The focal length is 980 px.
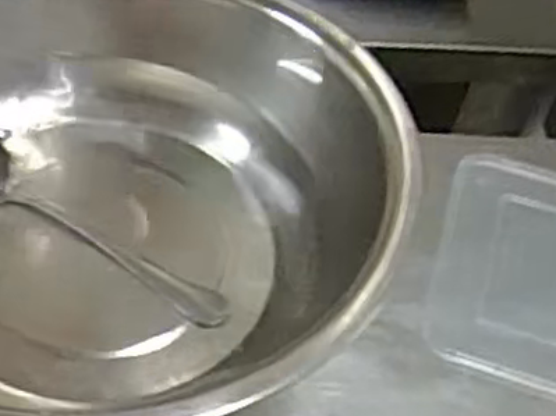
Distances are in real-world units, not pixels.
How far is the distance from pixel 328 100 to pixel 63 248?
0.144m

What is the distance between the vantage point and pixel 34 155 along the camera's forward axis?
497mm

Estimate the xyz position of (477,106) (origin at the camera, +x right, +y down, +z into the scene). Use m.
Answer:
(0.167, -0.086, 0.855)

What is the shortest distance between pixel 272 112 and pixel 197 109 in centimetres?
4.3

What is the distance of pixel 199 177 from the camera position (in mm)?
493

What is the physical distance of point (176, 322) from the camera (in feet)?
1.452

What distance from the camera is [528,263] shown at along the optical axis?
0.646 m

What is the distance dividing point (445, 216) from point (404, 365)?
117 millimetres

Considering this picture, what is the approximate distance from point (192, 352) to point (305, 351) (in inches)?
3.09

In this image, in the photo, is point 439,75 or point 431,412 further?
point 439,75

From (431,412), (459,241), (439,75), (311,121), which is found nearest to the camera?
(311,121)

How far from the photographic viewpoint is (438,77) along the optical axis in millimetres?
852

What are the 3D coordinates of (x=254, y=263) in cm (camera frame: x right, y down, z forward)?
(-1.1, 2.6, 45.4)

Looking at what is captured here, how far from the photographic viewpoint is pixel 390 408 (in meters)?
0.572

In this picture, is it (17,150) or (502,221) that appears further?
(502,221)

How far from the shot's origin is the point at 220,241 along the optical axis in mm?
465

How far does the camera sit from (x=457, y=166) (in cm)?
68.8

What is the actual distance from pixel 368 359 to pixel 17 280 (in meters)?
0.228

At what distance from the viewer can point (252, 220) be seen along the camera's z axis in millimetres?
468

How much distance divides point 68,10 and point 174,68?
0.209 ft

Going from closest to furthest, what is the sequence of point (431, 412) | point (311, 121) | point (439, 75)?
point (311, 121) < point (431, 412) < point (439, 75)

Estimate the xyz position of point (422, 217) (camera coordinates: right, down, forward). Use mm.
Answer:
(94, 6, 655)
